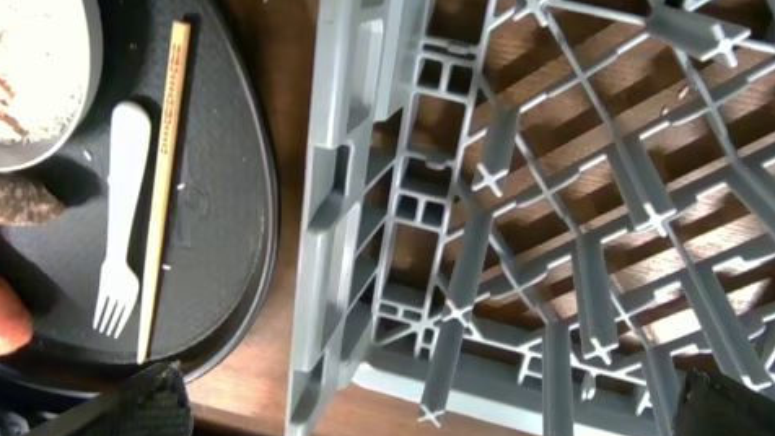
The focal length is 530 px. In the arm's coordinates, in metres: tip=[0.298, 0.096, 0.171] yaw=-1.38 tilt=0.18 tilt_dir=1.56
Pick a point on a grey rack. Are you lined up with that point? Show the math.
Grey rack: pixel (385, 331)
Where the gripper would land: (499, 133)
Error right in the picture: about -0.060 m
Error up in the picture: about -0.120 m
Picture right, in the arm's axes = (cos(yaw), sin(yaw)) = (cos(-1.38), sin(-1.38)) = (0.190, -0.982)
Picture up, in the arm's axes = (-sin(yaw), cos(yaw)) = (0.982, 0.190)
Move = error right * picture right + error up * picture up = -0.060 * (0.190, -0.982) + (-0.120) * (0.982, 0.190) = (-0.129, 0.036) m
New position = tip + move = (0.298, 0.096) + (-0.129, 0.036) = (0.169, 0.132) m
Length of the move = sqrt((-0.129)^2 + 0.036^2) = 0.134 m
Lined up (within 0.02 m)? 0.134 >= 0.02, so no
